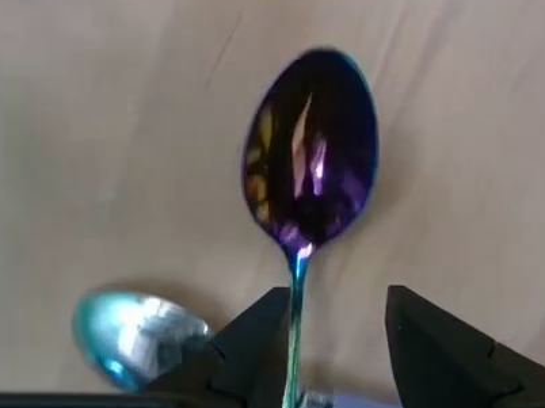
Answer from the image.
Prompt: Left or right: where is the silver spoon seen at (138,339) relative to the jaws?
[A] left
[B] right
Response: A

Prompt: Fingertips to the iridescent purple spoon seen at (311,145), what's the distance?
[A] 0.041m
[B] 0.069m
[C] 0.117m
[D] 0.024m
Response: A

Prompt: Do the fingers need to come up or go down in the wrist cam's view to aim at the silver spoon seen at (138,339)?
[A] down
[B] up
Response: A

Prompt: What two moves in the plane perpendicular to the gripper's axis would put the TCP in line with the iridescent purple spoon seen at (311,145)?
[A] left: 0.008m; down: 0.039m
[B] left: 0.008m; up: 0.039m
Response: B

